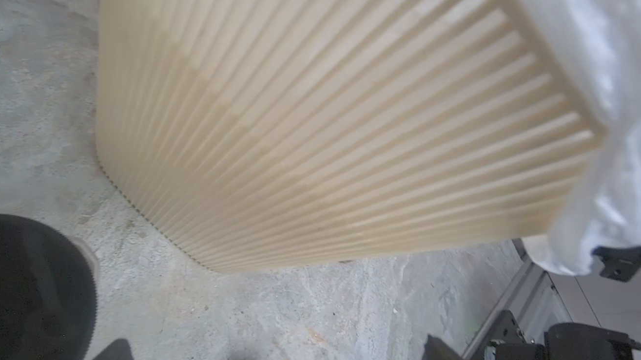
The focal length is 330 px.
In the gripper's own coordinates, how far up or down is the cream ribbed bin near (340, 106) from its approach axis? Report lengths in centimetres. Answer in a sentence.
Move 5.7 cm up.

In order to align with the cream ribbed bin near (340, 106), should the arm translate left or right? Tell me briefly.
The cream ribbed bin near (340, 106)? right.

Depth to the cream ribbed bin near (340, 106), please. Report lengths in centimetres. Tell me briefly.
Roughly 9.9 cm from the viewpoint.

